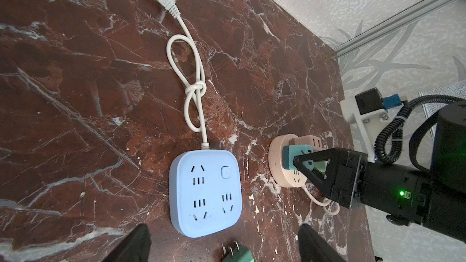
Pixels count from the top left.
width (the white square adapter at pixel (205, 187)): 10.0 cm
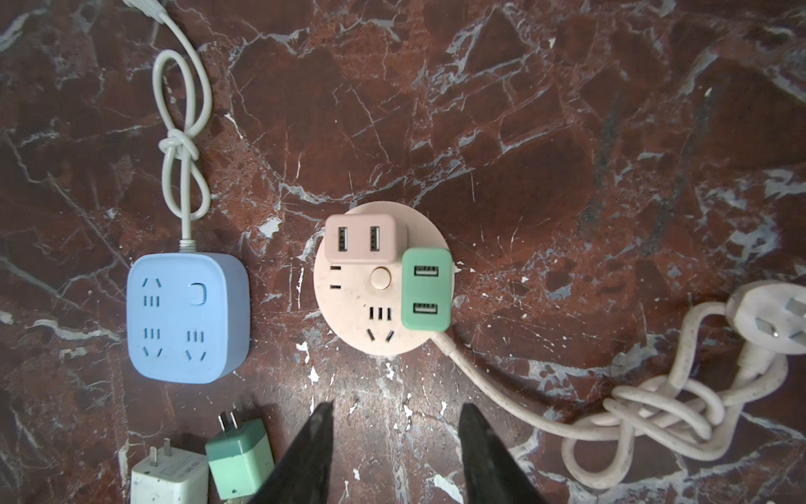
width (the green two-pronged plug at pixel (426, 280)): 2.6 cm
